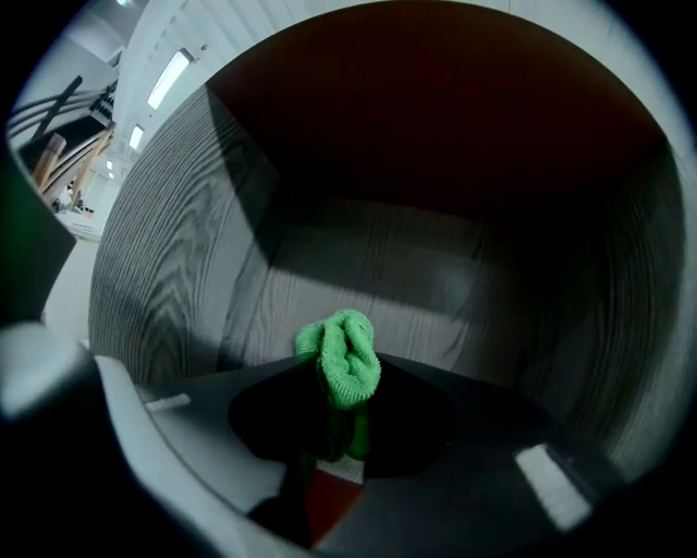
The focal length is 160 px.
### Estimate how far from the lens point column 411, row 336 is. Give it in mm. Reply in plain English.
Seen from the camera, point column 411, row 336 lies at a depth of 114 millimetres.

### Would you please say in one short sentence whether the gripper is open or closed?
The gripper looks closed, with a piece of fabric pinched between its fingers.

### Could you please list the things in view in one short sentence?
I can see a green cloth, dark gripper fingers, a grey wood-grain compartment, a dark reddish panel and ceiling lights.

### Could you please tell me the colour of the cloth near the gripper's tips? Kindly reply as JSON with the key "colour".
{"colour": "green"}

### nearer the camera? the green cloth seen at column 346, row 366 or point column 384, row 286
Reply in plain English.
Checking the green cloth seen at column 346, row 366 against point column 384, row 286, the one with less depth is the green cloth seen at column 346, row 366.

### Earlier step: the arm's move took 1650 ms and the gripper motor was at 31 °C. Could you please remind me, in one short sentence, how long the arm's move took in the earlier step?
The arm's move took 1650 ms.

